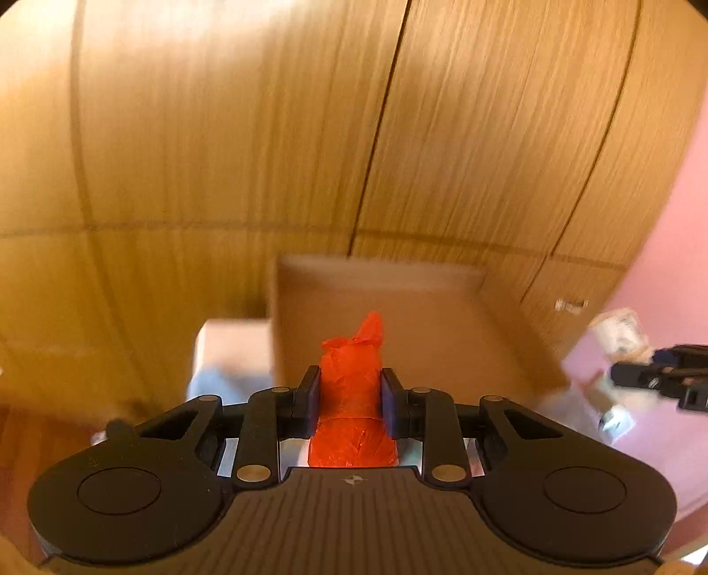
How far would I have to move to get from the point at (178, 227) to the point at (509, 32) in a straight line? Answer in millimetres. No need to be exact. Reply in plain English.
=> Straight-line distance, the point at (178, 227) to the point at (509, 32): 447 mm.
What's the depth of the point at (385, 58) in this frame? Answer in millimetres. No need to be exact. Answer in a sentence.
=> The point at (385, 58) has a depth from the camera of 270 mm.
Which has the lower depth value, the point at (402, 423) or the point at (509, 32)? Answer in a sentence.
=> Of the two, the point at (402, 423) and the point at (509, 32), the one nearest the camera is the point at (402, 423).
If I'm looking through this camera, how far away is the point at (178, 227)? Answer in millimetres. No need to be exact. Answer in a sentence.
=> The distance between the lens and the point at (178, 227) is 344 mm.
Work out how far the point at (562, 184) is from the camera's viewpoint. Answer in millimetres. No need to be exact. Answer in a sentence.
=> In camera coordinates, the point at (562, 184) has a depth of 420 mm.
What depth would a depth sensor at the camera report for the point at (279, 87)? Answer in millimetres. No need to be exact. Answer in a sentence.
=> The distance between the lens and the point at (279, 87) is 272 mm.
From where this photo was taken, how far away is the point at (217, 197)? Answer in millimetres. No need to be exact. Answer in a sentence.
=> The point at (217, 197) has a depth from the camera of 334 mm.
